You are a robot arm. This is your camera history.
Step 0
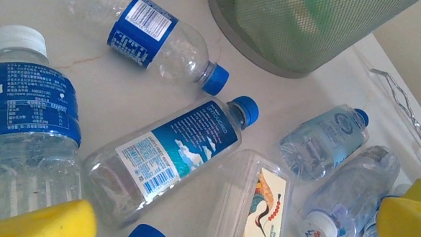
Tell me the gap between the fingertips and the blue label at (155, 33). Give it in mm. about 194 millimetres
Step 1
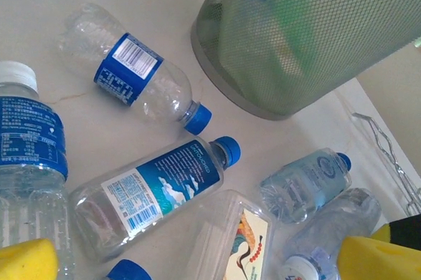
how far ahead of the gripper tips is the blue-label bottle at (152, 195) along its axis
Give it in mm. about 95 millimetres
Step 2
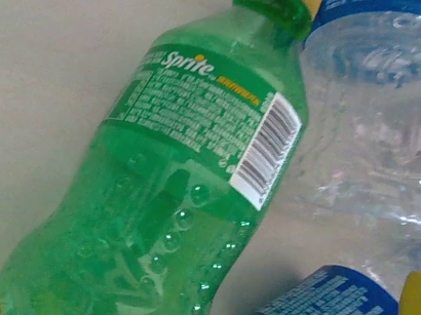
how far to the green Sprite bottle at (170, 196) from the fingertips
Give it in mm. about 25 millimetres
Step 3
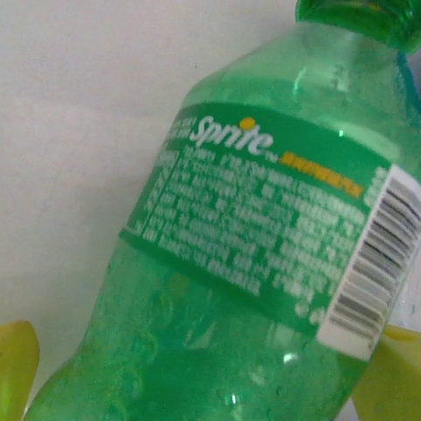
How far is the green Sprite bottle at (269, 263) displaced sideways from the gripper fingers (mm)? right by 14 millimetres
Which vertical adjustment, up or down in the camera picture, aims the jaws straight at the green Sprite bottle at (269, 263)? up
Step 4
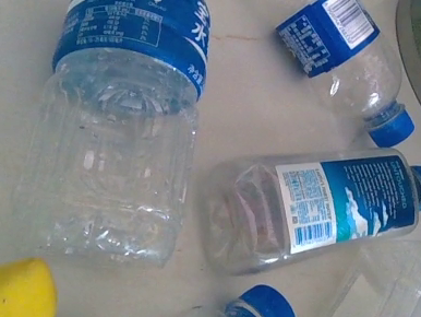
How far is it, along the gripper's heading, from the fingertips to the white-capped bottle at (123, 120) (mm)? about 71 millimetres
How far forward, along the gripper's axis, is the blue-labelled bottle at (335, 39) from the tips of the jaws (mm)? about 191 millimetres
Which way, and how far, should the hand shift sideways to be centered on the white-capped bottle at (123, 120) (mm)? left by 52 millimetres
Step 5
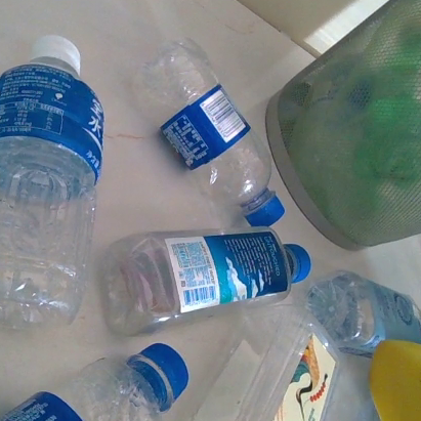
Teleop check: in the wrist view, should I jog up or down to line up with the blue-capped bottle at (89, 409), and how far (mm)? down by 65 millimetres
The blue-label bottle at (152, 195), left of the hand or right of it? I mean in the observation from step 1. left
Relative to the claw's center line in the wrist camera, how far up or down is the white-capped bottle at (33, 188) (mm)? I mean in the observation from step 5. up by 7 millimetres
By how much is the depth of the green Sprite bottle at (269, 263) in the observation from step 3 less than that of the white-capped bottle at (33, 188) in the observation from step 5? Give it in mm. 110 millimetres
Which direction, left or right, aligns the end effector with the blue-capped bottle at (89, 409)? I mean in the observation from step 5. left
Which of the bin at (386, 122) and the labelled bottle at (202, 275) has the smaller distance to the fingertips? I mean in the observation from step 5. the labelled bottle
